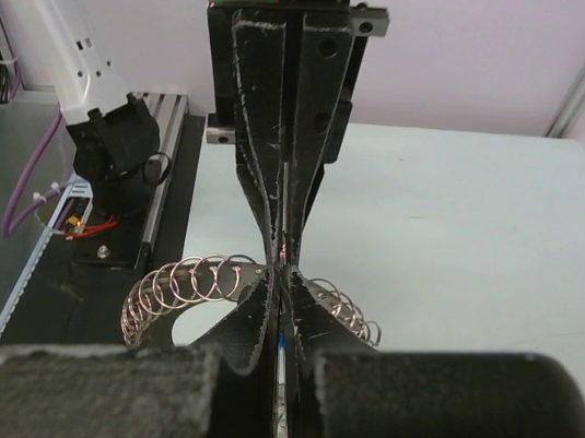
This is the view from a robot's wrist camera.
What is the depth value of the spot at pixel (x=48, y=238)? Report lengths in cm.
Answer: Around 50.4 cm.
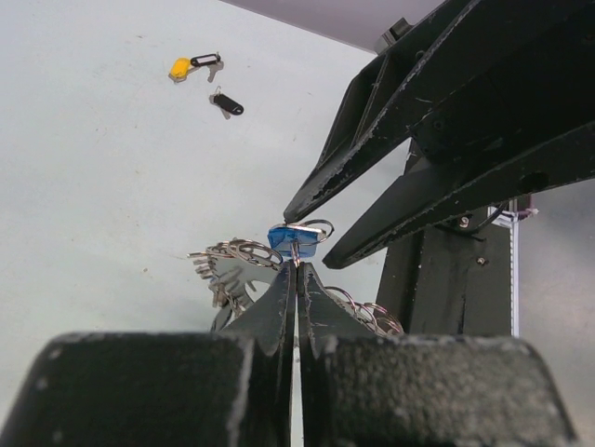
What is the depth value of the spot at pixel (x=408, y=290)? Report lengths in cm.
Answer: Around 43.6 cm.
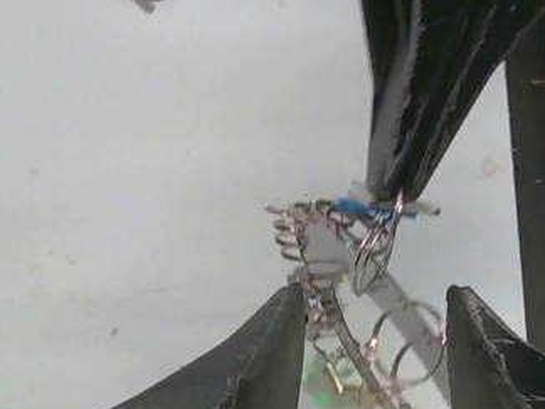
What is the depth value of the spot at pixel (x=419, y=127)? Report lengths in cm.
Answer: Around 15.9 cm.
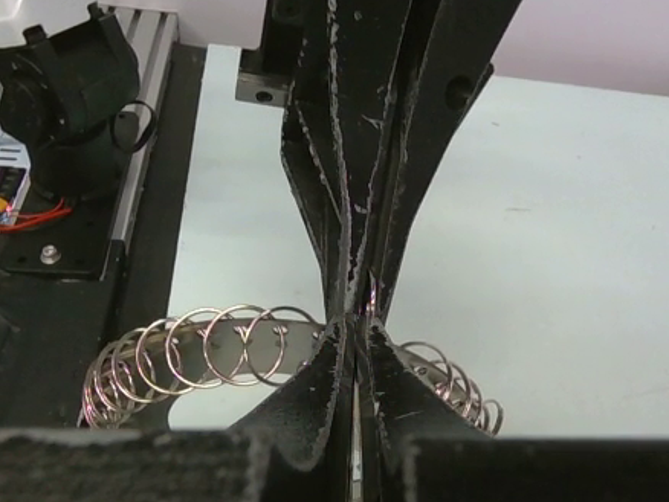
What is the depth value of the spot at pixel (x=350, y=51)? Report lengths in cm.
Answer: Around 14.9 cm.
